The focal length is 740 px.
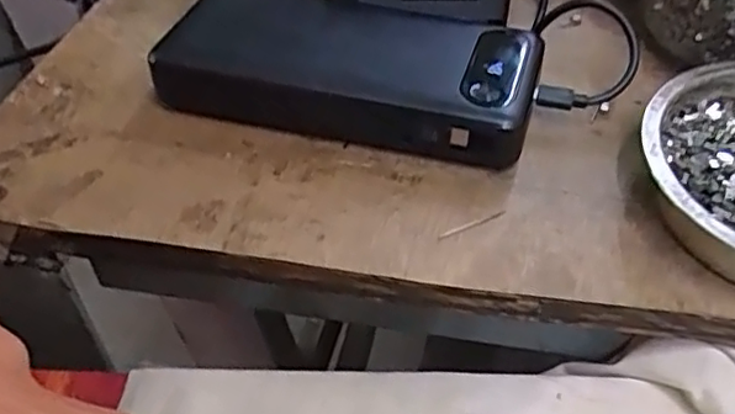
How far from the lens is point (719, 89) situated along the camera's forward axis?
305 millimetres

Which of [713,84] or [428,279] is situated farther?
[713,84]

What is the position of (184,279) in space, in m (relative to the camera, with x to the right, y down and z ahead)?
(-0.072, 0.029, 0.307)

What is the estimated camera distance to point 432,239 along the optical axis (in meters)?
0.275

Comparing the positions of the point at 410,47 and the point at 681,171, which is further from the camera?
the point at 410,47

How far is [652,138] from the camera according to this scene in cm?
26.9

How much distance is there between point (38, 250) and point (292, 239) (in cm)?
9.7

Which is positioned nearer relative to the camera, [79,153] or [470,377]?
[470,377]

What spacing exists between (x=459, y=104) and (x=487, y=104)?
11 mm

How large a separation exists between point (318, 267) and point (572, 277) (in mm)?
91

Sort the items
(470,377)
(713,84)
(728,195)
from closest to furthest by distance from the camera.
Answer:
(728,195)
(470,377)
(713,84)

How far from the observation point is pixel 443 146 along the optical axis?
296 millimetres

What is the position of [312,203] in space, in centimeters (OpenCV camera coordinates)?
(-2.0, -0.1, 29.1)

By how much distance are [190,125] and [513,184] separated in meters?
0.139

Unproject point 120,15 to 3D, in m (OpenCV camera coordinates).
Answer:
(-0.121, -0.095, 0.391)

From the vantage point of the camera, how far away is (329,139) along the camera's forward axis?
0.313 metres

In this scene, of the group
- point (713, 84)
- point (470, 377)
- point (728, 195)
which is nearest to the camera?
point (728, 195)

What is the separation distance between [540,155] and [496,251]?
0.061 metres

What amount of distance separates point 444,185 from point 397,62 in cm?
5.7

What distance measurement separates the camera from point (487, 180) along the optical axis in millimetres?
295

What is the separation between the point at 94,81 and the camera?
1.158 feet

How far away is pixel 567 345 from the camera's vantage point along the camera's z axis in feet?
0.986

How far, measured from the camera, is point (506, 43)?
1.065ft
